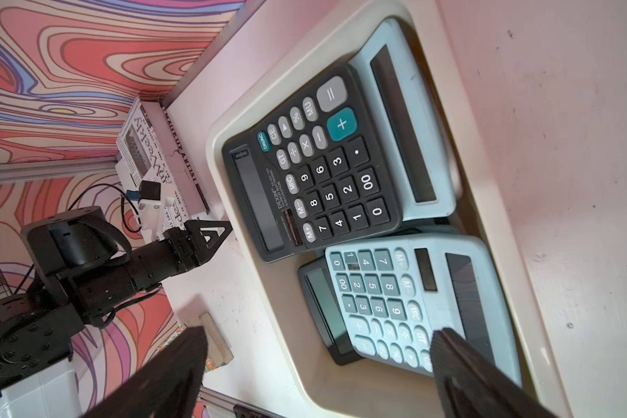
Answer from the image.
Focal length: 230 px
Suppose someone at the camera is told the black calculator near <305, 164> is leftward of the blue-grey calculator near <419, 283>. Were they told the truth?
yes
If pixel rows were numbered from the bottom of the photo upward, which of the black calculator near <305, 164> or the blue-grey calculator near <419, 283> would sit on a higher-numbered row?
the black calculator
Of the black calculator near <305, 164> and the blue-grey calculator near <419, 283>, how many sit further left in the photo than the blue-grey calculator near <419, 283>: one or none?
one
